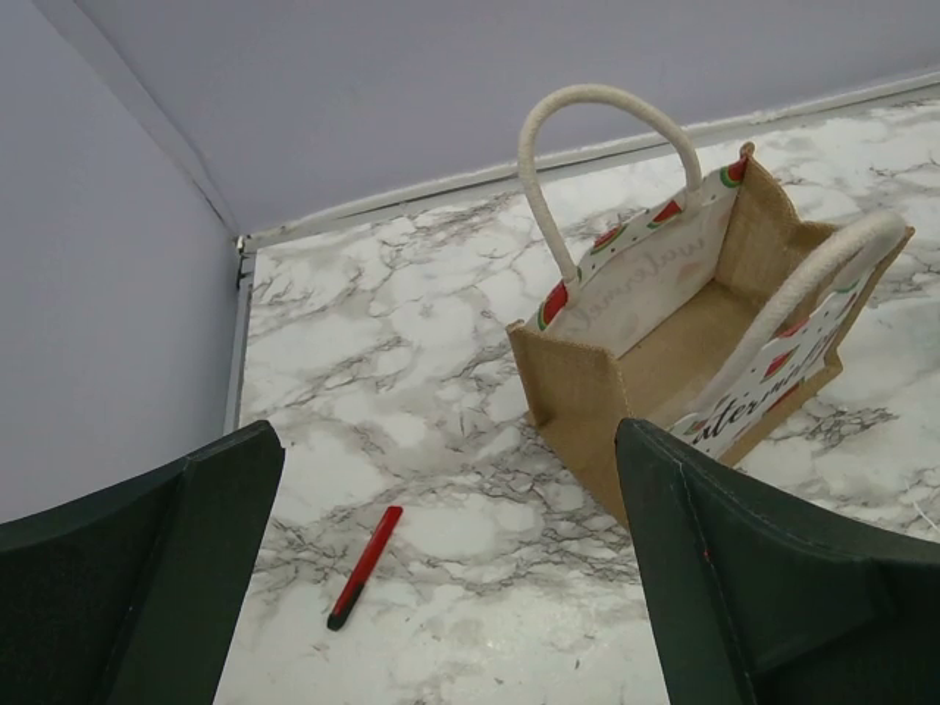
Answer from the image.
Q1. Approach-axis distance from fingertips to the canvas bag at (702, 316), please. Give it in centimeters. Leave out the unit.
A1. 26.8

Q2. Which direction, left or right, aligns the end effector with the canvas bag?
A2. right

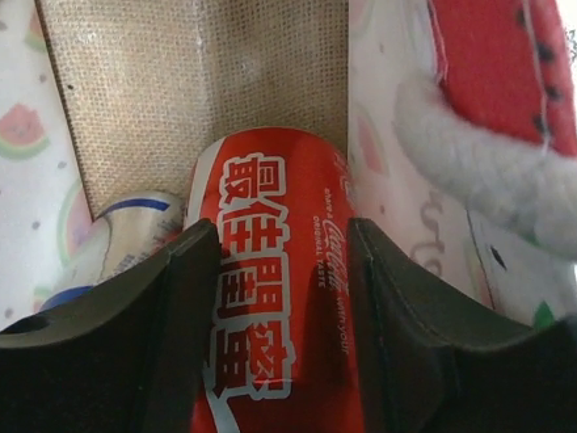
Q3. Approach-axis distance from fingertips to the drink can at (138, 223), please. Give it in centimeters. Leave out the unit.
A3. 3.1

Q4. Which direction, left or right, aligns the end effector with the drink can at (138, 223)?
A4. left

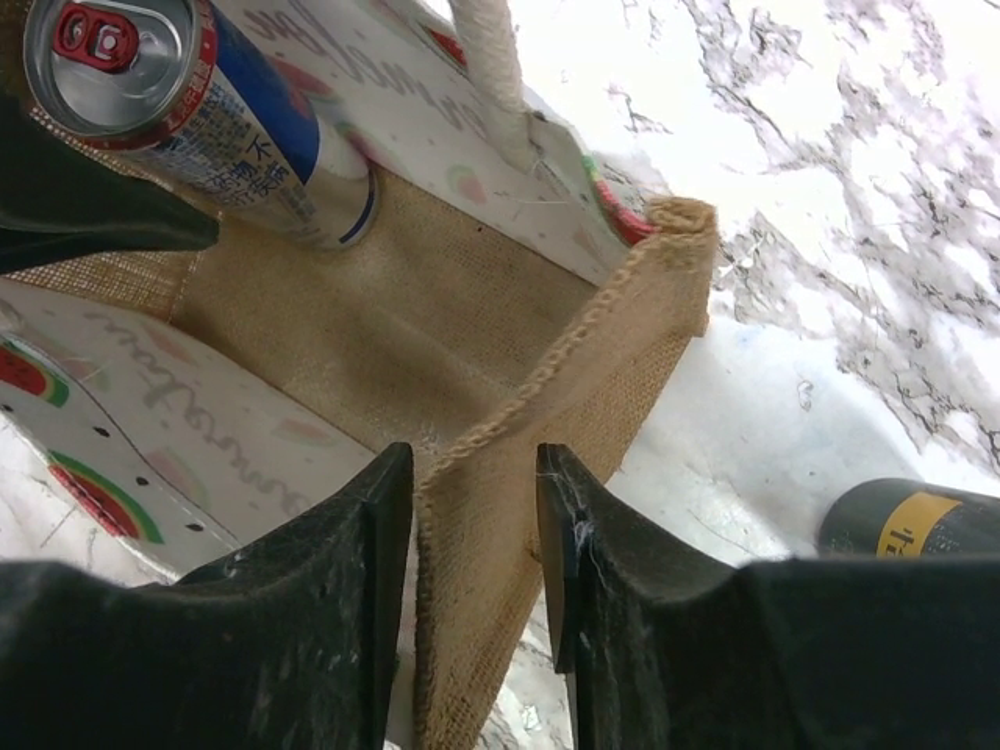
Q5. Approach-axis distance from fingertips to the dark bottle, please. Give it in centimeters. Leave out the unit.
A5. 0.9

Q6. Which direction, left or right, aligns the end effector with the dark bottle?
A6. right

